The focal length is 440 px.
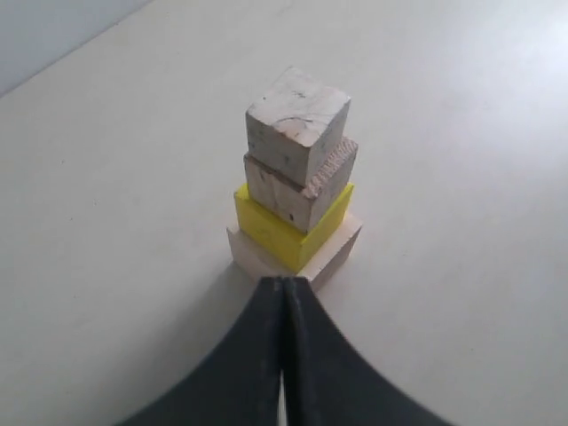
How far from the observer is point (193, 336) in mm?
386

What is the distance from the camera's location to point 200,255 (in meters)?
0.421

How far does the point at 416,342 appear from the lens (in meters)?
0.389

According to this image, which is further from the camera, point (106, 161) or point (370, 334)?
point (106, 161)

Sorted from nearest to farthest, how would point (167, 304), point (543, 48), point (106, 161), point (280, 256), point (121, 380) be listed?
1. point (280, 256)
2. point (121, 380)
3. point (167, 304)
4. point (106, 161)
5. point (543, 48)

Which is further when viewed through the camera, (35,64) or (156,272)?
(35,64)

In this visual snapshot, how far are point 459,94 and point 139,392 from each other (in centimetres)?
46.1

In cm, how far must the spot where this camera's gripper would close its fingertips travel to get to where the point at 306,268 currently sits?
21.1

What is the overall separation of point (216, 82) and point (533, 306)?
0.408 metres

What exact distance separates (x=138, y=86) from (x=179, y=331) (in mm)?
290

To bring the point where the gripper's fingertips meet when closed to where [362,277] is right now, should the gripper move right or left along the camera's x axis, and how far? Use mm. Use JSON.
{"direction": "right", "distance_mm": 74}

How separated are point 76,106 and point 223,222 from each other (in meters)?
0.225

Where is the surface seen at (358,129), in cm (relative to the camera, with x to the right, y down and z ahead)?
(8.7, -7.3, 49.6)

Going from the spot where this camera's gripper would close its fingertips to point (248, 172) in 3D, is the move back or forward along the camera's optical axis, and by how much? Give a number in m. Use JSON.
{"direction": "forward", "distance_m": 0.145}

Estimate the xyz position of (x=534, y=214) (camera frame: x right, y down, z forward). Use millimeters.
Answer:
(258, 22, 451)

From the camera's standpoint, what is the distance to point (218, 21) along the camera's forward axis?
570mm

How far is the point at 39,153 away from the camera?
0.470 m

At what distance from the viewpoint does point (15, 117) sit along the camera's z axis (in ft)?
1.614

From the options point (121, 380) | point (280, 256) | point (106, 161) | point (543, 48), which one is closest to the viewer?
point (280, 256)

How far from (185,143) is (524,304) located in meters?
0.373

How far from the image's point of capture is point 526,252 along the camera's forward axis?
0.431 meters

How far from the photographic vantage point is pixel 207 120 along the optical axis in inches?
19.56

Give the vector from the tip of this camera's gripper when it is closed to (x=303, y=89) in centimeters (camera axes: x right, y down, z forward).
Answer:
(0.9, -8.5, 10.4)

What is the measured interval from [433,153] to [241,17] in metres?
0.303

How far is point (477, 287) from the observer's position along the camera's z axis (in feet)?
1.356

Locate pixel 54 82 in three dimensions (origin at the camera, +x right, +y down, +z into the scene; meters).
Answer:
(-0.266, -0.129, 0.516)

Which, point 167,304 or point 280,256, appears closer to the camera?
point 280,256
